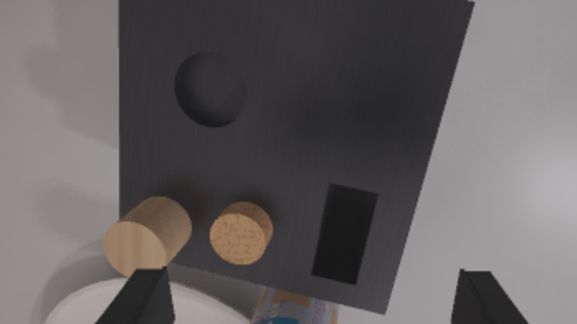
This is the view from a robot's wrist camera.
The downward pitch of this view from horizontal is 67 deg.
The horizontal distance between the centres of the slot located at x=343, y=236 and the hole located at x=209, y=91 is 3 inches.
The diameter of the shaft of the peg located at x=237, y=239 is 1 inch.
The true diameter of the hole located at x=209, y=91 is 1 inch.
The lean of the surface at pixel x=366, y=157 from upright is 90 deg.
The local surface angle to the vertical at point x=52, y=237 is 90 deg.
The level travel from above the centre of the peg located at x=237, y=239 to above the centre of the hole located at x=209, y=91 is 2 inches.
